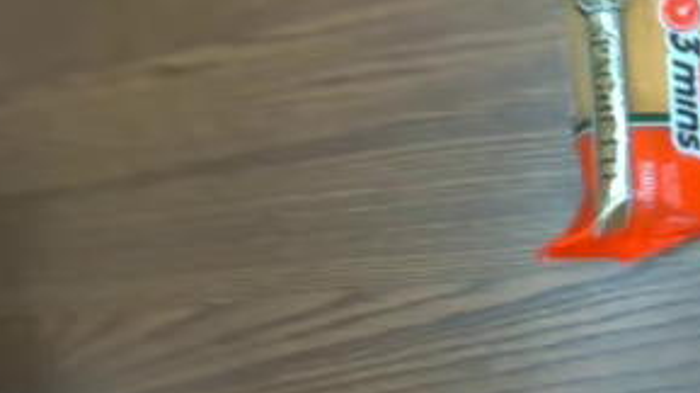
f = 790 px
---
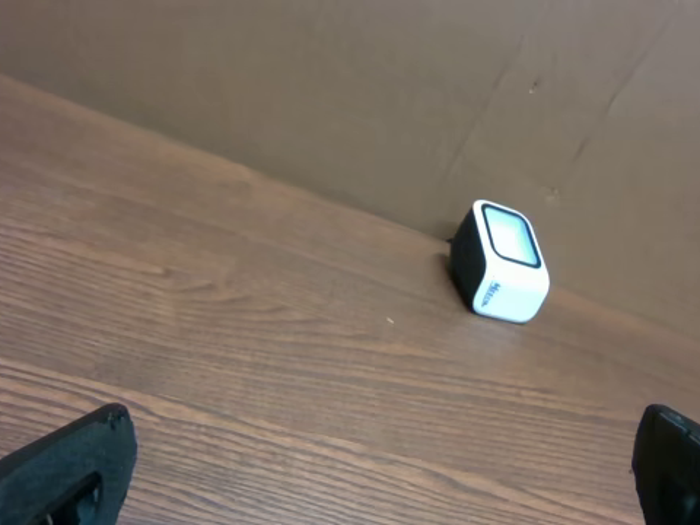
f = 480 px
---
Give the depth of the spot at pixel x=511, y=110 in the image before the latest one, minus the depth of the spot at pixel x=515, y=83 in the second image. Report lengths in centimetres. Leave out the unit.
-14.6
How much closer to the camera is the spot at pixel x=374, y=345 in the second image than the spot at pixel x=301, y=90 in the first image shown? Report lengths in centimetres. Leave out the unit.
6.3
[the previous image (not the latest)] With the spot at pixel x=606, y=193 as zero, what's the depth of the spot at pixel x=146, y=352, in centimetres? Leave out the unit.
18.0
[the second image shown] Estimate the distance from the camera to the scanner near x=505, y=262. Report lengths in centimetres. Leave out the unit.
50.6
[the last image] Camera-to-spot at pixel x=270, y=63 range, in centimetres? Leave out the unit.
55.2
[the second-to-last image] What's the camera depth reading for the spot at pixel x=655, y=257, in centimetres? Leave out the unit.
37.5
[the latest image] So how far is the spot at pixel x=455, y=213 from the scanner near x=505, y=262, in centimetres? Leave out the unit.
15.6
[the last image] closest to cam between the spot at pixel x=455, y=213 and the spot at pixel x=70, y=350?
spot at pixel x=70, y=350
